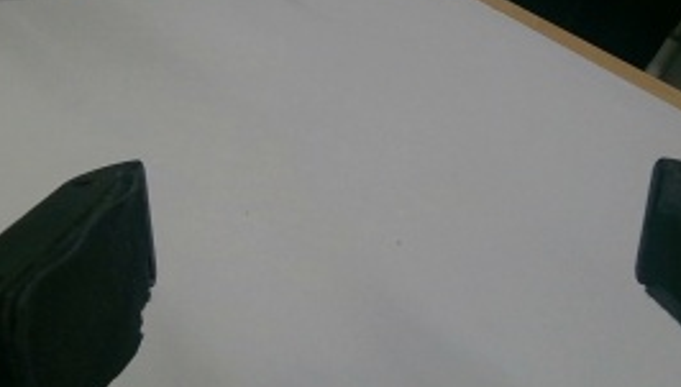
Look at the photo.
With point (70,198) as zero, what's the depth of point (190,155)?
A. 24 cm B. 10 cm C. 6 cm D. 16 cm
D.
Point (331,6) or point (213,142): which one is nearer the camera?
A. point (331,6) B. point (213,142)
B.
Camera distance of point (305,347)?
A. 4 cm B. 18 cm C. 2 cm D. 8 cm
B.
